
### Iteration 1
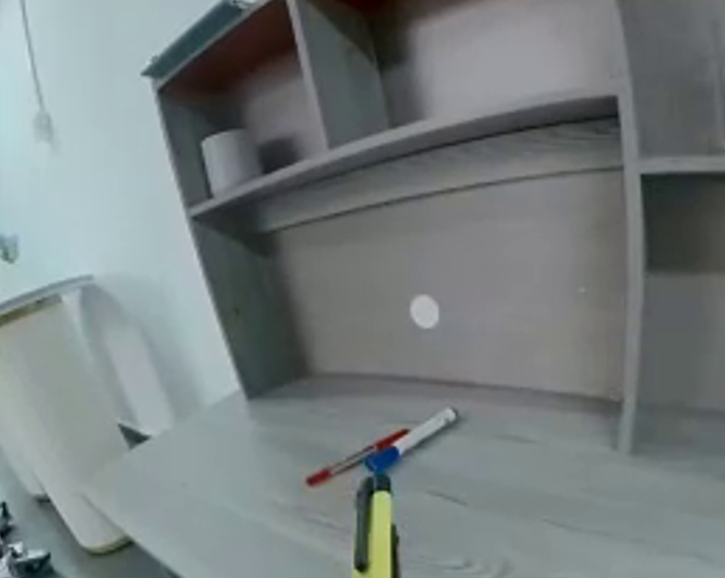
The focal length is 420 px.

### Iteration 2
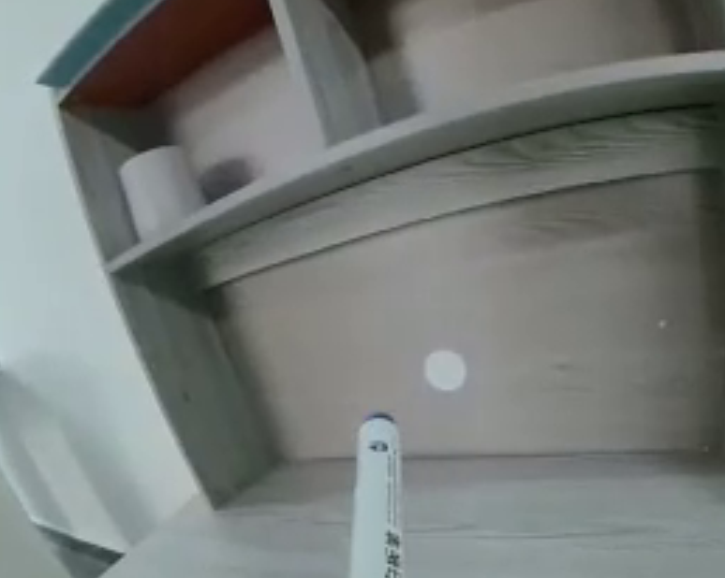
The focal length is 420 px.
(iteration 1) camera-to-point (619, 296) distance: 18.2 inches
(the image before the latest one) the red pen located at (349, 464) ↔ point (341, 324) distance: 13.1 inches
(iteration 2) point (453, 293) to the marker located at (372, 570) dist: 14.6 inches
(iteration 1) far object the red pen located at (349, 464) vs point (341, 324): Point (341, 324)
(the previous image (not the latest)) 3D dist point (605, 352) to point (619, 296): 2.9 inches
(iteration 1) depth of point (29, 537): 44.8 inches
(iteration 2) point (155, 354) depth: 19.5 inches
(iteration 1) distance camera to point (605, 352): 19.1 inches
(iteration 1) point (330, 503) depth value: 15.1 inches
